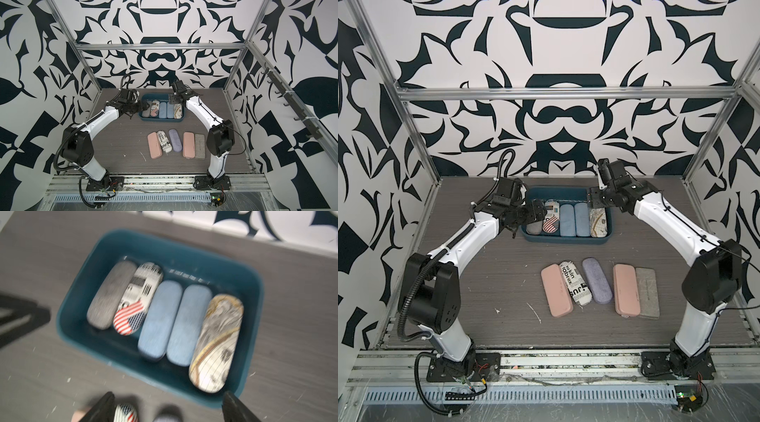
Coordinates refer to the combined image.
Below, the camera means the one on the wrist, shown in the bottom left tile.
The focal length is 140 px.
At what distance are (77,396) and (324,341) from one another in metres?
0.53

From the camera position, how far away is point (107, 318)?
0.967ft

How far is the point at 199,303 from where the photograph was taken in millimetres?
278

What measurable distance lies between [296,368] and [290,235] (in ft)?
1.01

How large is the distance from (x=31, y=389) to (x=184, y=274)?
0.42 meters

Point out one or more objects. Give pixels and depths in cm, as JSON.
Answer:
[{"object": "dark teal storage box", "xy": [65, 314], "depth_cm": 26.9}]

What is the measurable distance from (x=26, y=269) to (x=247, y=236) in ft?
2.04

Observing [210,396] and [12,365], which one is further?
[12,365]

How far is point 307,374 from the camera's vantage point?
0.890 feet

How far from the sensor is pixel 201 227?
398 millimetres

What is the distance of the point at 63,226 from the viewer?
0.44 m

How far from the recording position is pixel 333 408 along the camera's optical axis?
25.2 centimetres

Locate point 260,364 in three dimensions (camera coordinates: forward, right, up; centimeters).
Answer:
(28.4, 18.8, -9.2)

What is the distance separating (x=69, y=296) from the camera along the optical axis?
0.27m

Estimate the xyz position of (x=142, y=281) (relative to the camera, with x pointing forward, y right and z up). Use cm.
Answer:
(30.4, -5.7, 7.1)

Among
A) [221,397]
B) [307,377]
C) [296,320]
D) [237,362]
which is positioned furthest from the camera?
[296,320]

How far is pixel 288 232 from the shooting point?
354mm

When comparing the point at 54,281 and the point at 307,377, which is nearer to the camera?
the point at 307,377
